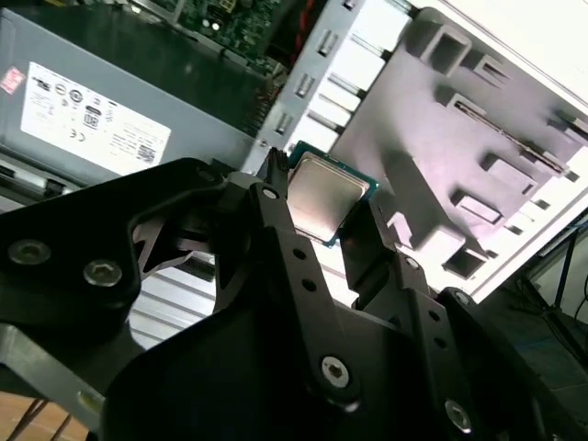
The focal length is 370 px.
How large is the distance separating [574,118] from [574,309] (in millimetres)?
1511

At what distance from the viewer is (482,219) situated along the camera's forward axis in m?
0.40

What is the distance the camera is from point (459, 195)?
0.39 meters

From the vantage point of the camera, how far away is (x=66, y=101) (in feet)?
0.66

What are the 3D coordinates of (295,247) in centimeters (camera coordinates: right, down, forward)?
(0.1, 0.8, 9.2)

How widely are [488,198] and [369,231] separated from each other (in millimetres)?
313

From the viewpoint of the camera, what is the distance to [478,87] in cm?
33.5

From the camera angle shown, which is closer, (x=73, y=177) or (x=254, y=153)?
(x=254, y=153)

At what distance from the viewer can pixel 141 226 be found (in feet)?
0.28

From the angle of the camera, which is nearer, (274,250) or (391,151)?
(274,250)

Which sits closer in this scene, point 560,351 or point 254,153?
point 254,153

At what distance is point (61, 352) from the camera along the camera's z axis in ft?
0.20

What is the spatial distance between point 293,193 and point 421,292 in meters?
0.06

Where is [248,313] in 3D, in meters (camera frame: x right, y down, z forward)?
(-0.009, 0.020, 0.077)

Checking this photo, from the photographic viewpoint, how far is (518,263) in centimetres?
45.0

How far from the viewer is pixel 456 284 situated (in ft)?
1.54

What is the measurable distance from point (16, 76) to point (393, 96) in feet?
0.94

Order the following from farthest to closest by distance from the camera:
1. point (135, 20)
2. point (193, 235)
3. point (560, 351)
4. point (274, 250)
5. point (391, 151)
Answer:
point (560, 351) > point (391, 151) > point (135, 20) > point (193, 235) > point (274, 250)

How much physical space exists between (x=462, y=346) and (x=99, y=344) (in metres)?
0.10

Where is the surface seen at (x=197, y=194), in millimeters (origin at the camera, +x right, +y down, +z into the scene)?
(-27, -6, 102)

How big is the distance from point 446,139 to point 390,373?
0.33 m

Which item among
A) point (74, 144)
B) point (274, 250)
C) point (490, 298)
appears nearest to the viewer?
point (274, 250)

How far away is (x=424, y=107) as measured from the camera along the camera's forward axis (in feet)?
1.14
